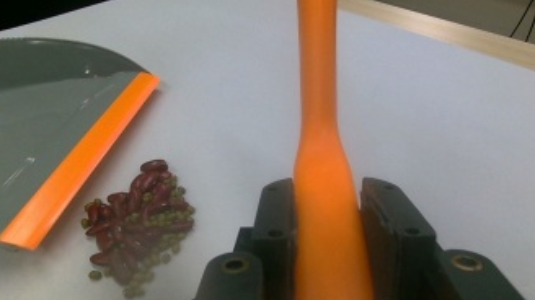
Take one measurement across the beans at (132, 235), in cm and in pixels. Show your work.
Actual size ≈ 5.8 cm
Endpoints: (94, 263), (185, 198)
Size in pixels = √((185 - 94)² + (263 - 198)²) = 112 px
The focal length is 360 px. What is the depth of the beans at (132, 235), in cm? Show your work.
Distance = focal length × actual size / size in pixels = 360 × 5.8 / 112 = 18.6 cm
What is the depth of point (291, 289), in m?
0.080
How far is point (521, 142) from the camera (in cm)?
23.7
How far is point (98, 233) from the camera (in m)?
0.194
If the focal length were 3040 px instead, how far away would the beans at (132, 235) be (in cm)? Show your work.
Distance = focal length × actual size / size in pixels = 3040 × 5.8 / 112 = 157.4 cm
